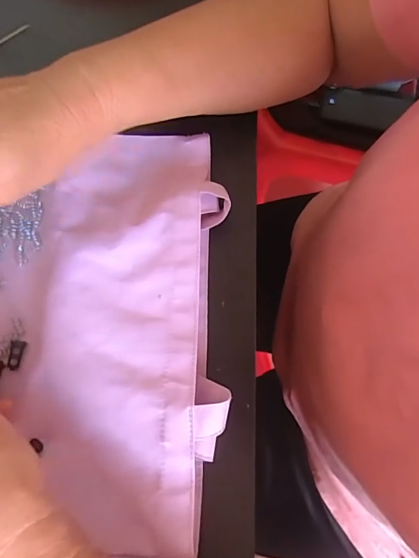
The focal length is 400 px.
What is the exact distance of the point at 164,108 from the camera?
248mm

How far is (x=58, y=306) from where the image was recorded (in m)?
0.252

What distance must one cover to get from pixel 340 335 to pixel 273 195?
45.3 centimetres

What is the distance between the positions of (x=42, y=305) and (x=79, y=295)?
0.024 metres

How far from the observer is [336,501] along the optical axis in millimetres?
375

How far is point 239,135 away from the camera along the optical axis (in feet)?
0.973

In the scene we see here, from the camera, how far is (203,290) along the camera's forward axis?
0.265m

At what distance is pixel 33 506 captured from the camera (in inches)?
6.61

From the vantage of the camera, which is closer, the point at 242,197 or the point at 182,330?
the point at 182,330

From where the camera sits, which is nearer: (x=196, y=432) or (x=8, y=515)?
(x=8, y=515)

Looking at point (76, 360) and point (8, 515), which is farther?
point (76, 360)

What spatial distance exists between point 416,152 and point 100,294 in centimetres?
20.6

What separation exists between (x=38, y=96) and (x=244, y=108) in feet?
0.488

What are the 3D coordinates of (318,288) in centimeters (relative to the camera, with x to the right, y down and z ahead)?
(8.7, 0.6, 32.1)

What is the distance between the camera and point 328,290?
0.304 meters

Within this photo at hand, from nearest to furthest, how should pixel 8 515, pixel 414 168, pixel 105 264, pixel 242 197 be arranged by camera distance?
pixel 8 515, pixel 414 168, pixel 105 264, pixel 242 197

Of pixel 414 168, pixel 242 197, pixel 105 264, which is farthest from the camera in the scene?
pixel 242 197

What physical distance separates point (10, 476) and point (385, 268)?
0.211 metres

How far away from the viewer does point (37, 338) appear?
25.1 centimetres

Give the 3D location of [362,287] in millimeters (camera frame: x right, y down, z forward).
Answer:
(100, 4, 261)

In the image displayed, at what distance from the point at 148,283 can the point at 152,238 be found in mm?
29

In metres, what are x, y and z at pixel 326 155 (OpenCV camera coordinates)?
(0.193, -0.205, 0.632)

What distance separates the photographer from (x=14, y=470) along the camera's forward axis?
16.9 centimetres
